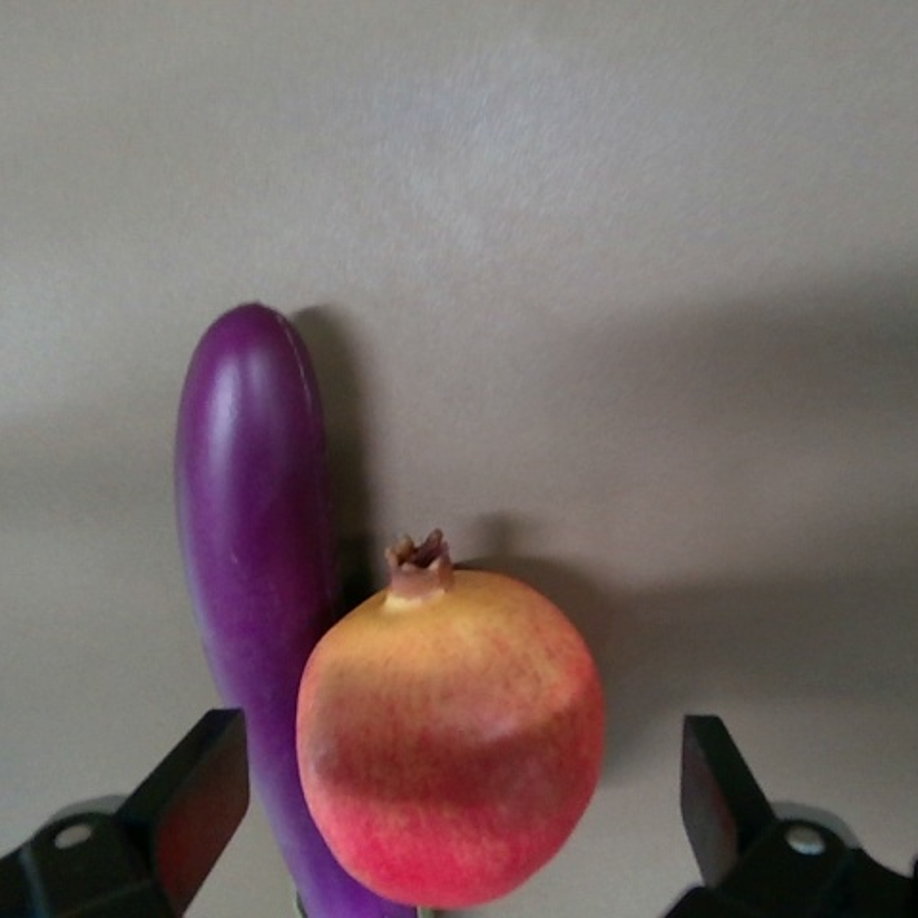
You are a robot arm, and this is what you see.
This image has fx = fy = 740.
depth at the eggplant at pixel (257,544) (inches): 7.4
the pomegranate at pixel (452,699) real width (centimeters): 7.1
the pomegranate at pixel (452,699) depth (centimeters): 15.6
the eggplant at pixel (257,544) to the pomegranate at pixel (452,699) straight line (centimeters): 6.8
